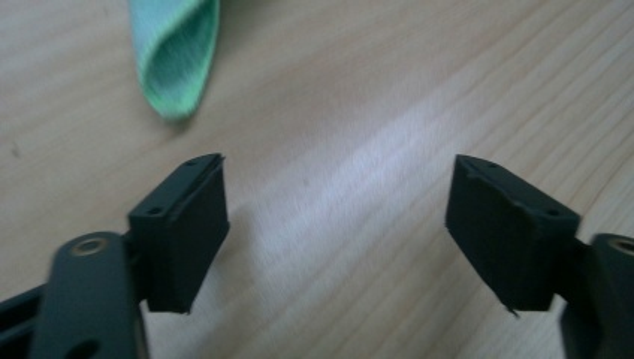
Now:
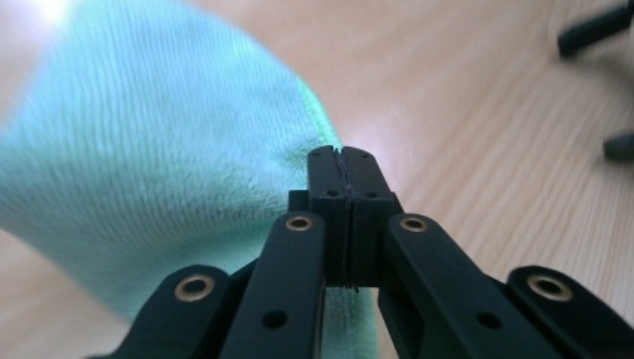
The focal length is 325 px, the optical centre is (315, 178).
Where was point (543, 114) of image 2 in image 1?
out of view
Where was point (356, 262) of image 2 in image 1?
moved
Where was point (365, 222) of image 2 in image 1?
on the gripper
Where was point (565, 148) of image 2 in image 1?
out of view
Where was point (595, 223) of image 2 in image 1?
out of view
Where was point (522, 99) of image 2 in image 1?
out of view
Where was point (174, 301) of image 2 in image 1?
on the gripper
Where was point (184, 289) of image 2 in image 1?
on the gripper
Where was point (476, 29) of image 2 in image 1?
out of view
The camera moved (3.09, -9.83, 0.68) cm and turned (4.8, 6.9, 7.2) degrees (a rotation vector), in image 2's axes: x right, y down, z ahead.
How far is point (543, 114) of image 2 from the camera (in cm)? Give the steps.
In image 1: out of view, so can't triangulate
Depth ≈ 22.1 cm
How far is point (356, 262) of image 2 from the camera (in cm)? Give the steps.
In image 1: it moved, so can't triangulate
Depth ≈ 9.0 cm
